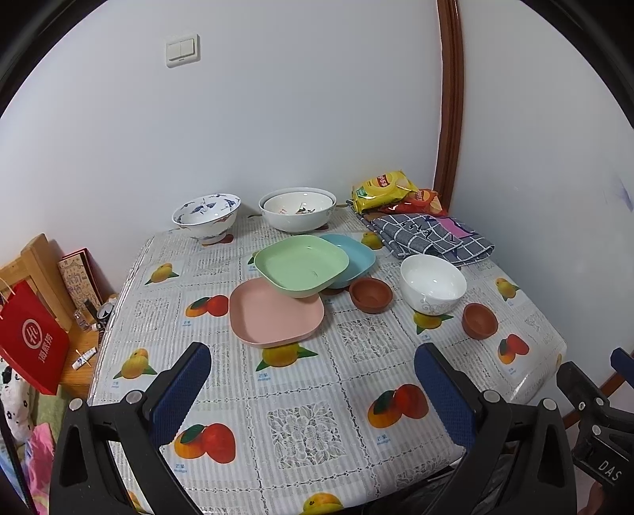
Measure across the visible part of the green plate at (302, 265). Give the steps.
Actual size ≈ 13.4 cm
Opposite edges: (269, 281), (337, 246)
Size in the image = √((337 - 269)² + (281 - 246)²) = 76 px
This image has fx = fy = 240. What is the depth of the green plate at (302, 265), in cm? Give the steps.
Depth = focal length × actual size / size in the image = 240 × 13.4 / 76 = 42.3 cm
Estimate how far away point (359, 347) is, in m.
0.337
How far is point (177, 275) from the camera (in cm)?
47.0
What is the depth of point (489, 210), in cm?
59.9
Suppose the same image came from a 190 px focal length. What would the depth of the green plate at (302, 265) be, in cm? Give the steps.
Depth = focal length × actual size / size in the image = 190 × 13.4 / 76 = 33.5 cm
